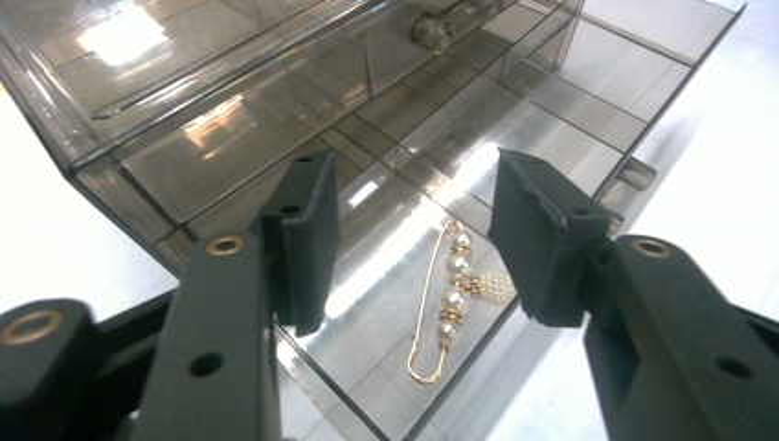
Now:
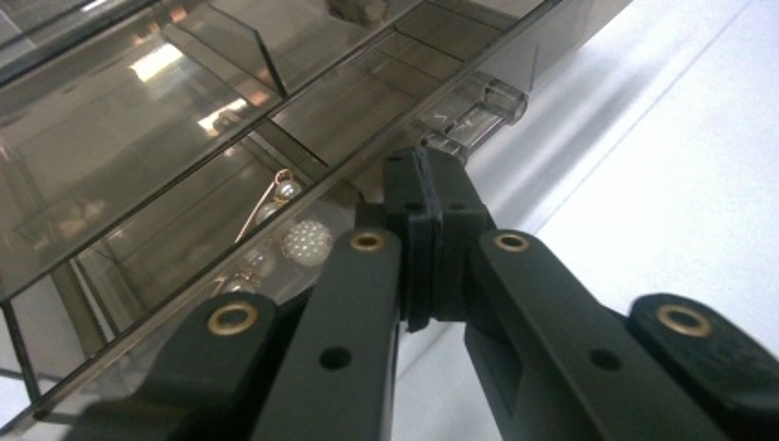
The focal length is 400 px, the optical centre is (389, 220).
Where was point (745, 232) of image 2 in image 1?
[679, 218]
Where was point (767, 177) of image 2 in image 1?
[695, 180]
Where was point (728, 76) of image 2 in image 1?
[672, 104]
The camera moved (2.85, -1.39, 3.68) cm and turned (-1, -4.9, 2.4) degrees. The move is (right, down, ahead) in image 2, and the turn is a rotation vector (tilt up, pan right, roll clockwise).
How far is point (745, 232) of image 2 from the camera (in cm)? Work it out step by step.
In image 1: (679, 218)
Lens distortion: small
With the camera's turn undone = (679, 218) rotated by (1, 4.9, -2.4) degrees = (734, 197)
Parallax in y = 197 - 232 = -35 px
Pixels from centre = 197 - 220 = -23 px
Depth = (focal length * move down - pixels from centre * move ahead) / parallax = (400 * (-1.39) - (-23) * 3.68) / (-35) = (-556 - (-84.64)) / (-35) = -471.36 / (-35) = 13.5 cm
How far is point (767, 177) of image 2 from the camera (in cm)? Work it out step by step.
In image 1: (695, 180)
Lens distortion: small
With the camera's turn undone = (695, 180) rotated by (1, 4.9, -2.4) degrees = (752, 155)
Parallax in y = 155 - 177 = -22 px
Pixels from centre = 155 - 220 = -65 px
Depth = (focal length * move down - pixels from centre * move ahead) / parallax = (400 * (-1.39) - (-65) * 3.68) / (-22) = (-556 - (-239.2)) / (-22) = -316.8 / (-22) = 14.4 cm
